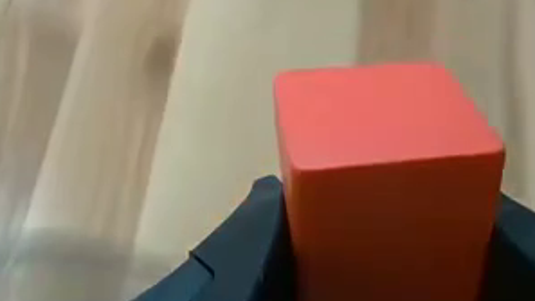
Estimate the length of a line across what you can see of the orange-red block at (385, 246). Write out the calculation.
Real size ≈ 2.8 cm
Edge pixels: (296, 253), (487, 240)
Size in pixels = √((487 - 296)² + (253 - 240)²) = 191 px
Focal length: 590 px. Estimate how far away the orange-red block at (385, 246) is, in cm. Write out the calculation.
Depth = focal length · real size / size in pixels = 590 · 2.8 / 191 = 8.6 cm
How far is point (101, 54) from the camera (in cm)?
26.9
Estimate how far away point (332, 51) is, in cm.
30.7
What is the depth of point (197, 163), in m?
0.266
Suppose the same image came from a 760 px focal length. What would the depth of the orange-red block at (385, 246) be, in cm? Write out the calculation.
Depth = focal length · real size / size in pixels = 760 · 2.8 / 191 = 11.1 cm
